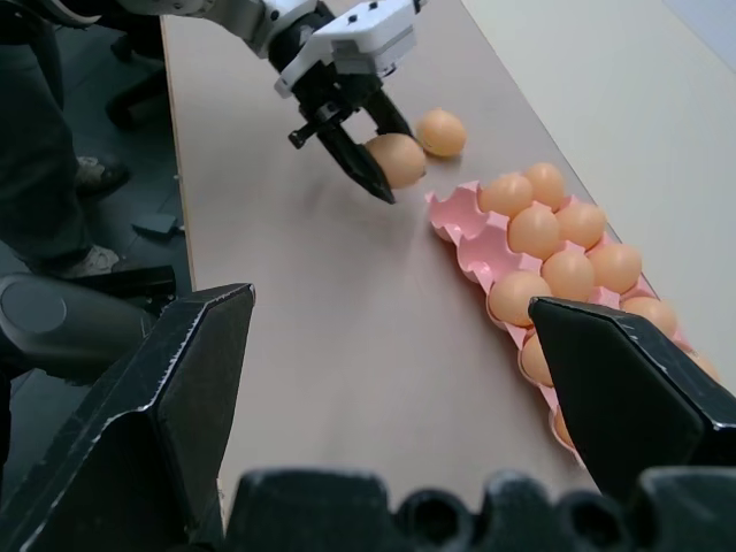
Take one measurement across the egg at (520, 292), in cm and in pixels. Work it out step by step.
True size ≈ 4.0 cm
Edges: (502, 320), (532, 274)
Size in the image = √((532 − 502)² + (320 − 274)²) = 55 px
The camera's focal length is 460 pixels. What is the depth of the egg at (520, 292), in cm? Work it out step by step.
Depth = focal length × true size / size in the image = 460 × 4.0 / 55 = 33.5 cm
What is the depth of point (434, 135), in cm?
42.1
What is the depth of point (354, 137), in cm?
43.5
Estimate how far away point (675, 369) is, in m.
0.064
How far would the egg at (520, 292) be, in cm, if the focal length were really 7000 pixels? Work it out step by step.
Depth = focal length × true size / size in the image = 7000 × 4.0 / 55 = 509.1 cm
